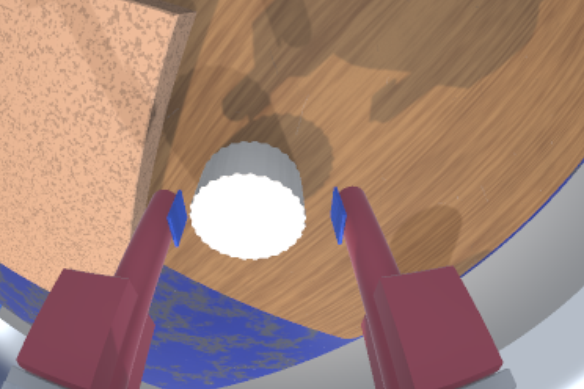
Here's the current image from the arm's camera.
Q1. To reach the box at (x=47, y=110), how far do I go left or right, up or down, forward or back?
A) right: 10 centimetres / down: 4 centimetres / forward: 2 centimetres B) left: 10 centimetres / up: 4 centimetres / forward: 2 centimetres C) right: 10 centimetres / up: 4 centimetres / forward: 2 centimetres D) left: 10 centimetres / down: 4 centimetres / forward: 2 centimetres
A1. B

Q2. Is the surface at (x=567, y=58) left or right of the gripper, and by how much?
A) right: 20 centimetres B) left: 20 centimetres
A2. A

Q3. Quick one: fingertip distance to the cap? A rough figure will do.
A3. 2 centimetres

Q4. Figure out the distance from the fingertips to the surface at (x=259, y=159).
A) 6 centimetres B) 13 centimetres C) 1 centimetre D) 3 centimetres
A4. D

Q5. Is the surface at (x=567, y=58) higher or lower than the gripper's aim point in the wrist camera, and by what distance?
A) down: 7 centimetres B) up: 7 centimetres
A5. B

